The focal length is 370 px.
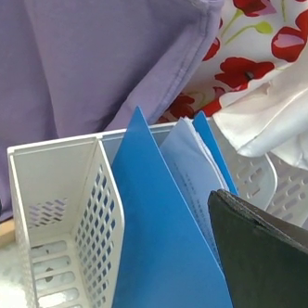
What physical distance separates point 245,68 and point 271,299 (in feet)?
0.935

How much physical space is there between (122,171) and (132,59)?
0.105 m

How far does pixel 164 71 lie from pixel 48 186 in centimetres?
17.6

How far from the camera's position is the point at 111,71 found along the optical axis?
1.141ft

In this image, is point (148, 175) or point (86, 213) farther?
point (86, 213)

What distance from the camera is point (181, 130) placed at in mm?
320

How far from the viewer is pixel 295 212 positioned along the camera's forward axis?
45.0cm

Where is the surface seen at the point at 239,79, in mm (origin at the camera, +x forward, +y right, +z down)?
(366, 81, -72)

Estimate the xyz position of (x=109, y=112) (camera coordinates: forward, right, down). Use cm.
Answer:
(40.0, -4.9, -4.5)

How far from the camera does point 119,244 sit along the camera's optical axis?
0.330m

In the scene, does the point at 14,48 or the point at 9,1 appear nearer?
the point at 9,1

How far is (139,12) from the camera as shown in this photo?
28.8 cm

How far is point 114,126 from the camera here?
1.267 ft

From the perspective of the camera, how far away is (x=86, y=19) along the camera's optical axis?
0.972 ft

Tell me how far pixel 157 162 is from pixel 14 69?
0.186 metres

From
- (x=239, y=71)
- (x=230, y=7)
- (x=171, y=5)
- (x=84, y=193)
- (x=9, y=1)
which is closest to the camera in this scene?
(x=171, y=5)

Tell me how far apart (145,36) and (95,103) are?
0.100 m

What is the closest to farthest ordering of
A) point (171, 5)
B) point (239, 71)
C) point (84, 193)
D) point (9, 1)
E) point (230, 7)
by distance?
point (171, 5)
point (9, 1)
point (230, 7)
point (239, 71)
point (84, 193)

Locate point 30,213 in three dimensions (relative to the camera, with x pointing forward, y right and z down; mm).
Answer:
(433, -152, 74)

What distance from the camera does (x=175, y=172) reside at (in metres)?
0.335

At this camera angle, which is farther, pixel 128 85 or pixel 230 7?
pixel 128 85

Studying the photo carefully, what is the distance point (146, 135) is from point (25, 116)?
0.187 metres

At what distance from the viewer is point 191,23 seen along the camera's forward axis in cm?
28.1
